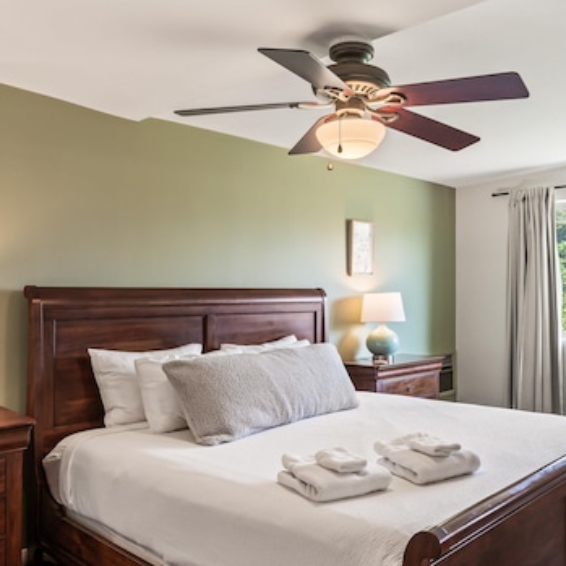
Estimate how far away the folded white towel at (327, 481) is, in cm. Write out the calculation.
Opposite edges: (277, 478), (390, 484)
Physical span ≈ 35.5 cm
Span in the image = √((390 − 277)² + (484 − 478)²) = 113 px
Focal length ≈ 610 px
Depth = focal length × physical span / span in the image = 610 × 35.5 / 113 = 191.6 cm
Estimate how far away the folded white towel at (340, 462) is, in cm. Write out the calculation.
Opposite edges: (317, 452), (365, 470)
Physical span ≈ 16.7 cm
Span in the image = √((365 − 317)² + (470 − 452)²) = 51 px
Depth = focal length × physical span / span in the image = 610 × 16.7 / 51 = 199.7 cm
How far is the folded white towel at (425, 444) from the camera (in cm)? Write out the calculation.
Opposite edges: (397, 437), (456, 451)
Physical span ≈ 21.4 cm
Span in the image = √((456 − 397)² + (451 − 437)²) = 61 px
Depth = focal length × physical span / span in the image = 610 × 21.4 / 61 = 214.0 cm
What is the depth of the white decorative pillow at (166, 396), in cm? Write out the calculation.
Opposite edges: (166, 356), (166, 432)
Physical span ≈ 36.0 cm
Span in the image = 432 − 356 = 76 px
Depth = focal length × physical span / span in the image = 610 × 36.0 / 76 = 288.9 cm
